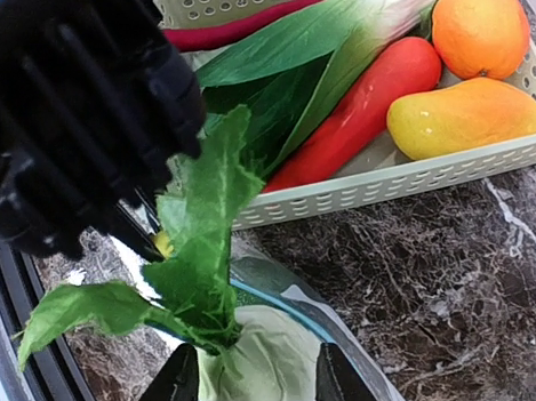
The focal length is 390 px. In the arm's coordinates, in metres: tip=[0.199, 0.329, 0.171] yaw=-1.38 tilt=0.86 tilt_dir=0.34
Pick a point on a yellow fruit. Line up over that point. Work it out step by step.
Yellow fruit: pixel (474, 113)
Spot straight below the gripper: (299, 336)
Error right in the image ≈ 0.118 m
Error up in the image ≈ 0.123 m
Image right, in the arm's axes = (cos(yaw), sin(yaw)) = (cos(-1.38), sin(-1.38)) = (0.190, -0.982)
Image up, in the arm's axes = (-sin(yaw), cos(yaw)) = (0.982, 0.190)
Move = error right × image right + error up × image up = 0.118 × (0.190, -0.982) + 0.123 × (0.982, 0.190) = (0.143, -0.093) m
New position = tip + move = (0.199, 0.329) + (0.143, -0.093) = (0.342, 0.236) m
Length of the move = √(0.143² + (-0.093)²) = 0.171 m
Lined up already (within 0.02 m)? 0.171 ≥ 0.02, so no
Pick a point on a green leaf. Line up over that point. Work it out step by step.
Green leaf: pixel (197, 214)
Spot straight below the gripper: (299, 336)
Error right in the image ≈ -0.010 m
Error up in the image ≈ 0.036 m
Image right, in the arm's axes = (cos(yaw), sin(yaw)) = (cos(-1.38), sin(-1.38)) = (0.190, -0.982)
Image up, in the arm's axes = (-sin(yaw), cos(yaw)) = (0.982, 0.190)
Move = error right × image right + error up × image up = -0.010 × (0.190, -0.982) + 0.036 × (0.982, 0.190) = (0.033, 0.017) m
New position = tip + move = (0.199, 0.329) + (0.033, 0.017) = (0.232, 0.346) m
Length of the move = √(0.033² + 0.017²) = 0.037 m
Lined up already (within 0.02 m)? 0.037 ≥ 0.02, so no
